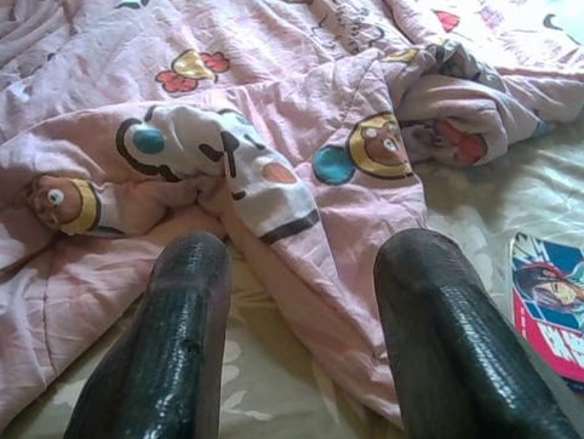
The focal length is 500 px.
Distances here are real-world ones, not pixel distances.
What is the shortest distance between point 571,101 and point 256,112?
14.32 inches

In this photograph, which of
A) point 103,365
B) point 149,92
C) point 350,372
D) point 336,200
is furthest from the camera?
point 149,92

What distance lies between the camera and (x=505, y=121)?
499mm

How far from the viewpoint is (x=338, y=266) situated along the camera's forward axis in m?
0.381

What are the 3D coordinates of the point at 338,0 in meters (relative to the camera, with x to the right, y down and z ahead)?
(0.064, -0.308, 0.694)

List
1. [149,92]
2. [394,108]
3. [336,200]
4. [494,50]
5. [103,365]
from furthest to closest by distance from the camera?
[494,50]
[149,92]
[394,108]
[336,200]
[103,365]

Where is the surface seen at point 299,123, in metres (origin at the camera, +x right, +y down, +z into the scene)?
(0.007, -0.092, 0.468)

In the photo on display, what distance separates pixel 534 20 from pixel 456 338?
0.760 m

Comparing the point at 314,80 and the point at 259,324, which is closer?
the point at 259,324

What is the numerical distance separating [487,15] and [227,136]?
1.783 ft

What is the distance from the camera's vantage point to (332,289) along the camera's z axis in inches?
13.87

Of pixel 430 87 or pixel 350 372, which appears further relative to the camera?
pixel 430 87

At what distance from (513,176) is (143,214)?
1.237 ft

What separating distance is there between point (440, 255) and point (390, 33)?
60.7 cm

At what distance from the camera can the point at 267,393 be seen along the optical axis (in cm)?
34.5

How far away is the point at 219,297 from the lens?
85 mm

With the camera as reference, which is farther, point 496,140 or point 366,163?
point 496,140

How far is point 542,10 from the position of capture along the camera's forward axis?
2.315ft

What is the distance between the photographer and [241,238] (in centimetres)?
39.2

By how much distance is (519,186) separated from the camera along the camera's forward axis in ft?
1.677

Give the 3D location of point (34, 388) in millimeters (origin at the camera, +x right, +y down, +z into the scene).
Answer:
(-177, 116, 319)

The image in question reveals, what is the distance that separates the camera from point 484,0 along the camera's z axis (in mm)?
754

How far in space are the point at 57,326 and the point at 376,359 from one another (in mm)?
230
